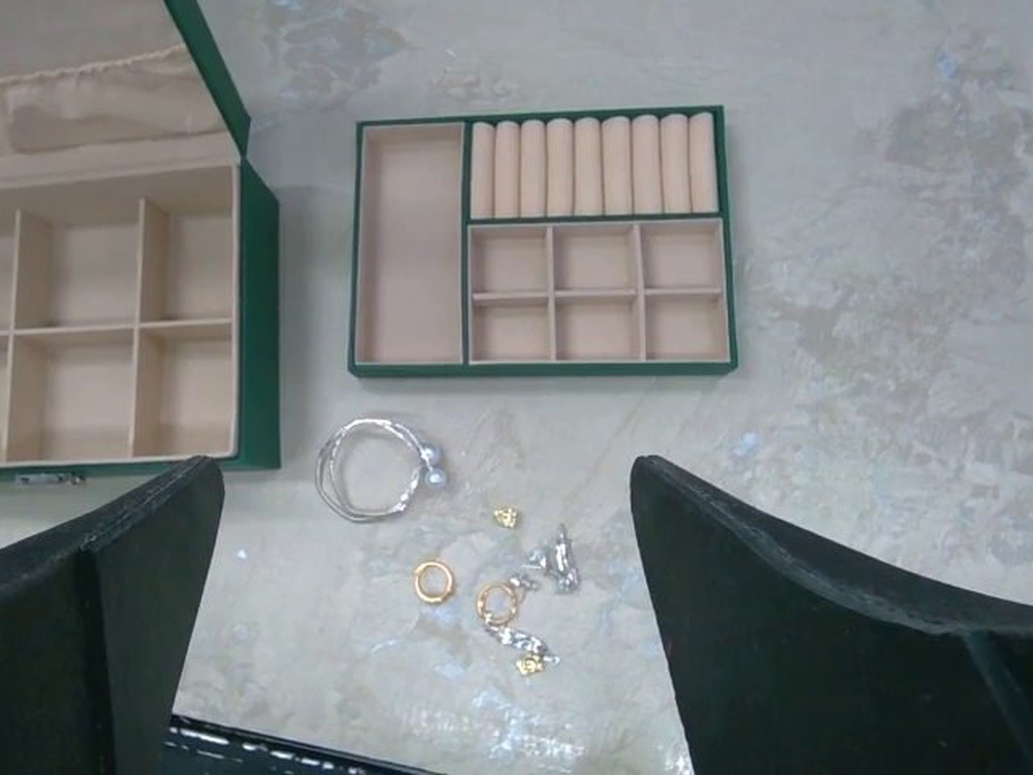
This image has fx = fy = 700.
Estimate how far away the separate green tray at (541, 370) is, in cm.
40.4
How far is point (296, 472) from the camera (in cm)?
41.8
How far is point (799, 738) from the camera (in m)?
0.08
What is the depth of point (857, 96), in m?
0.41
